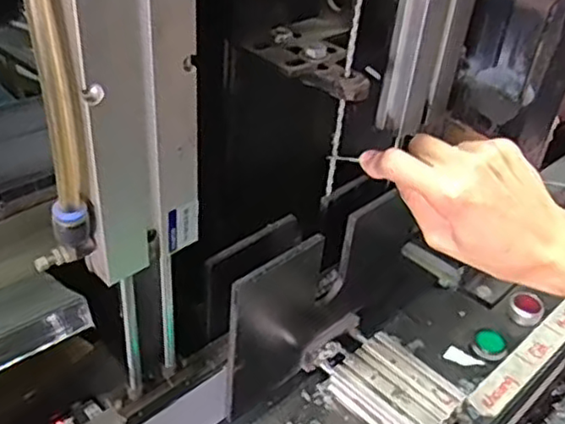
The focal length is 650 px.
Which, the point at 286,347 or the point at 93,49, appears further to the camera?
the point at 286,347

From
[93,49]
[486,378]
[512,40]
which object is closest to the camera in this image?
[93,49]

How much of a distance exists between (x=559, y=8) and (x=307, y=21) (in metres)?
0.165

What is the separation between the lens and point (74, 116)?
0.830 feet

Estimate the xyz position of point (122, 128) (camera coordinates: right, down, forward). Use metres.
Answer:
(-0.066, -0.034, 0.267)

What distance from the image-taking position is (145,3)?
0.243 metres

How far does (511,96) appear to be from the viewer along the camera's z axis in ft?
1.579

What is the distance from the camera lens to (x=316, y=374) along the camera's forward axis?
0.495m

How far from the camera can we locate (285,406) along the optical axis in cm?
47.4

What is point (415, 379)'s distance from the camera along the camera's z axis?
0.471 m

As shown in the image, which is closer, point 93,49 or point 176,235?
point 93,49

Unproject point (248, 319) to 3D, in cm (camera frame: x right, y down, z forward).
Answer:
(-2.6, 8.2, 50.1)

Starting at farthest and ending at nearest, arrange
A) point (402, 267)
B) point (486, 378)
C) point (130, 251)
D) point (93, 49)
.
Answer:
point (402, 267) → point (486, 378) → point (130, 251) → point (93, 49)

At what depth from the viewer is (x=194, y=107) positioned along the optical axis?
0.292 metres

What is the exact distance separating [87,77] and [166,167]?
64mm

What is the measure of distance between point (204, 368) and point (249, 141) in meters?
0.177

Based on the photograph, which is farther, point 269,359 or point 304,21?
point 269,359

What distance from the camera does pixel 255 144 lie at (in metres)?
0.503

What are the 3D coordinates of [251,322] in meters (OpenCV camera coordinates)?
(-0.024, 0.084, 0.502)

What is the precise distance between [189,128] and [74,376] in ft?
0.856

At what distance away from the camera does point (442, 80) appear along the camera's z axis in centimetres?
44.9

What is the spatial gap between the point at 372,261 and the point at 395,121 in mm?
165
